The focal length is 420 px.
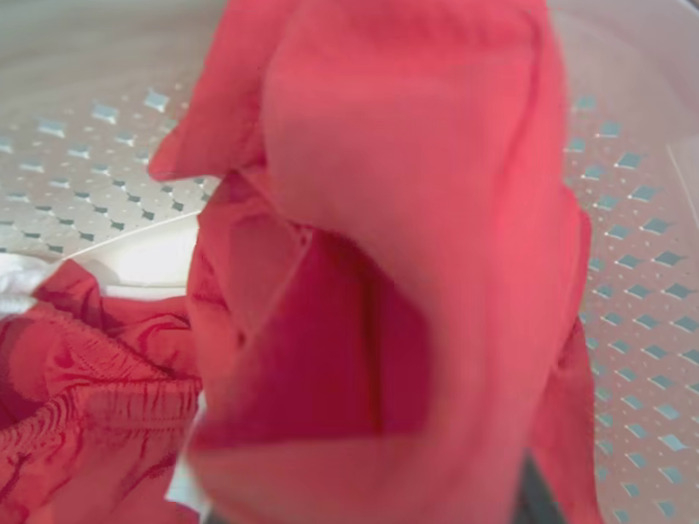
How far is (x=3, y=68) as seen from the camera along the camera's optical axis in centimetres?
9.0

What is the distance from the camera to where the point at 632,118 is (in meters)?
0.123

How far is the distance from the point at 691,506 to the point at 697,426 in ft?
0.103

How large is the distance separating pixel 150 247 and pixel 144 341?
5.0 cm

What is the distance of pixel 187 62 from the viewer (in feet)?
0.355

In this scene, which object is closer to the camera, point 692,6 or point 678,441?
point 692,6

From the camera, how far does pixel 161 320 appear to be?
18.0cm

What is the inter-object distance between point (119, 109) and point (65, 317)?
89 millimetres

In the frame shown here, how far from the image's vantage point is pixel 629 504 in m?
0.166

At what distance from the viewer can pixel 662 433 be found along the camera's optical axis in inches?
5.97

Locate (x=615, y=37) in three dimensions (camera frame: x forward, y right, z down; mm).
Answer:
(109, 76, -64)

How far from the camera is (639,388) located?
159mm

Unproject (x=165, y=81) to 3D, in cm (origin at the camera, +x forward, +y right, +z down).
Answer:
(11.2, -4.8, -4.7)

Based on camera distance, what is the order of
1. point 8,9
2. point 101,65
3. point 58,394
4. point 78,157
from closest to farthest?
point 8,9, point 101,65, point 78,157, point 58,394

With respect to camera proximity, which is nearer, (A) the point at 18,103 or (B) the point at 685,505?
(A) the point at 18,103

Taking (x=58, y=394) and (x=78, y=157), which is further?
(x=58, y=394)

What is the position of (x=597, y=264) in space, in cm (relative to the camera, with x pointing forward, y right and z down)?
(16.2, 10.3, 0.1)

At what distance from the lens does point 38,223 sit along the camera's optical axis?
16.3 cm

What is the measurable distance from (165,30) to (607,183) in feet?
0.479

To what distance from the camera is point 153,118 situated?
4.99 inches

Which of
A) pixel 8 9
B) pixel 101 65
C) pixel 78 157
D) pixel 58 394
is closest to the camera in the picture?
pixel 8 9

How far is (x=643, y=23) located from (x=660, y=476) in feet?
0.546

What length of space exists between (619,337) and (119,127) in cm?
19.6
